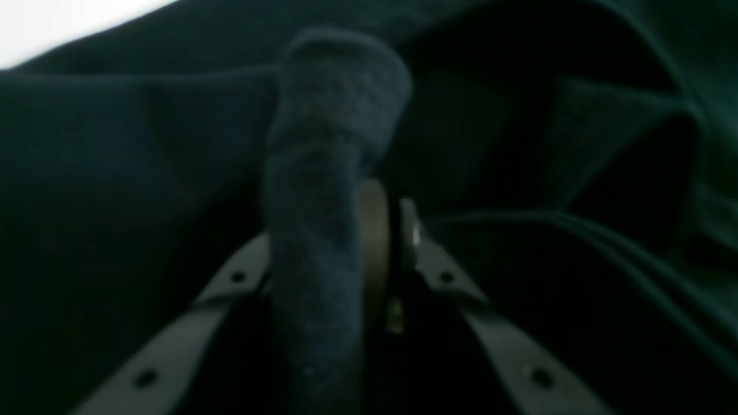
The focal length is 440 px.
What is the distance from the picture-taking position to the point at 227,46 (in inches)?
5.62

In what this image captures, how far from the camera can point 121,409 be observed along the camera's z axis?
0.05 meters

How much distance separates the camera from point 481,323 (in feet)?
0.24

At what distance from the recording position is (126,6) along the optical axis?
0.13m

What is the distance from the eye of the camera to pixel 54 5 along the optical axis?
4.88 inches

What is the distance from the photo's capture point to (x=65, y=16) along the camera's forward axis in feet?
0.41

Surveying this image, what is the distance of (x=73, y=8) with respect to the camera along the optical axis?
126mm

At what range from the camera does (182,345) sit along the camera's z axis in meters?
0.06
